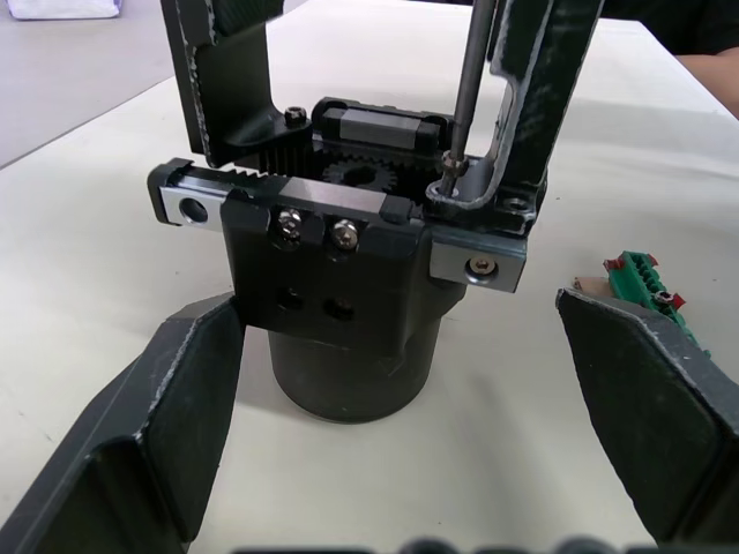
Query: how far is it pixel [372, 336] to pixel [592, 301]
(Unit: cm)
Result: 4.3 centimetres
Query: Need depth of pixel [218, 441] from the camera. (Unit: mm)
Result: 79 millimetres
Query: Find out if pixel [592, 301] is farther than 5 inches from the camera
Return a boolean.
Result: False
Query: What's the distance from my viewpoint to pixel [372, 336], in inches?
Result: 3.6 inches
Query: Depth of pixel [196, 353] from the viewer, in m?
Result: 0.071 metres
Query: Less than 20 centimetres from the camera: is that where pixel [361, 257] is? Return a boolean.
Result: True
